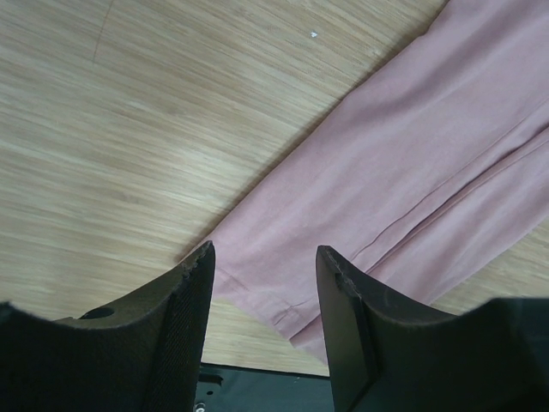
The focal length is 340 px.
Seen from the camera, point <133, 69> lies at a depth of 19 cm.
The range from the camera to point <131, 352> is 6 cm.
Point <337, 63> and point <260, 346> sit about 26 cm from each other.
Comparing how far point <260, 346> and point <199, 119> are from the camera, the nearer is point <199, 119>.
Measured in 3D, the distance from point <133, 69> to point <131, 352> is 18 cm.
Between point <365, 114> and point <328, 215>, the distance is 8 cm.
